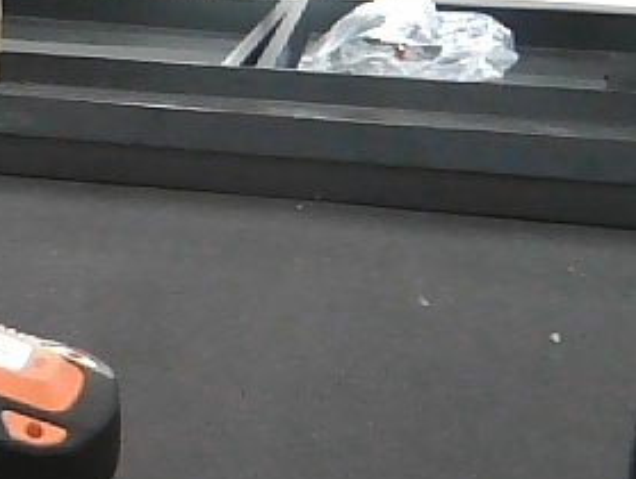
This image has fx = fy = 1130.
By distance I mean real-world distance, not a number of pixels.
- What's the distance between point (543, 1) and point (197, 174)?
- 121.7 centimetres
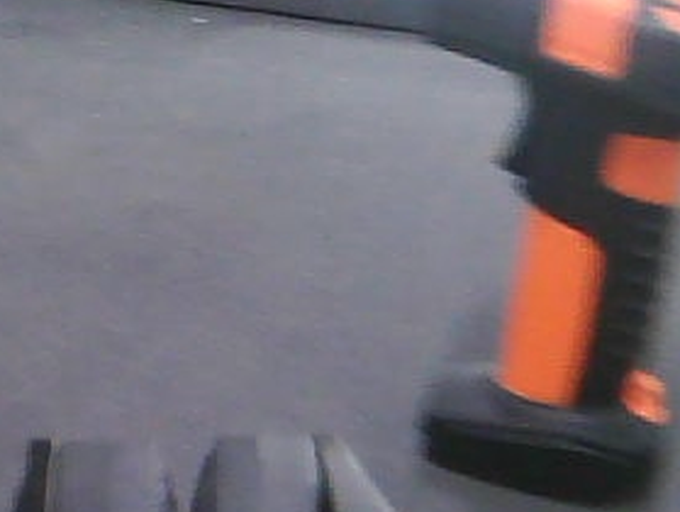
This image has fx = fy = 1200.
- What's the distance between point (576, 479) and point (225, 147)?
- 35.6 centimetres
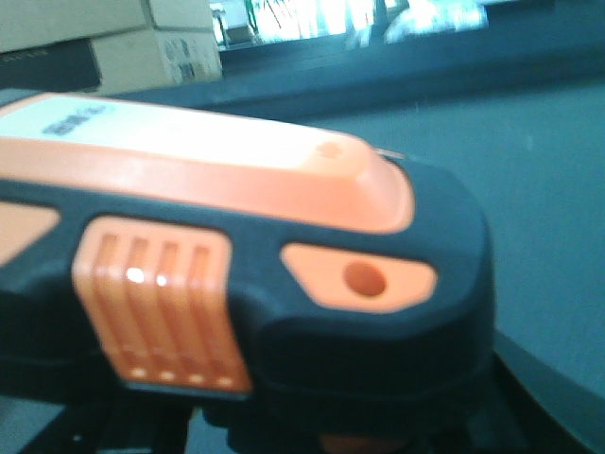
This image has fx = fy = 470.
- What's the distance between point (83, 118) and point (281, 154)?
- 3.7 centimetres
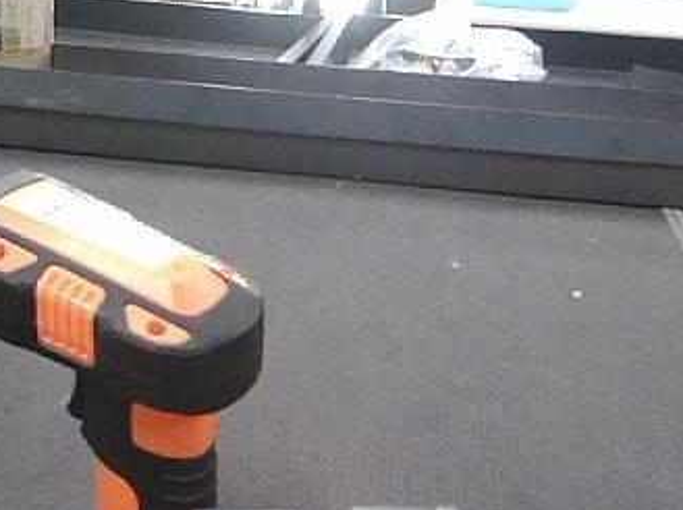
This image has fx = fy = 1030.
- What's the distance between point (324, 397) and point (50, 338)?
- 28.7 centimetres
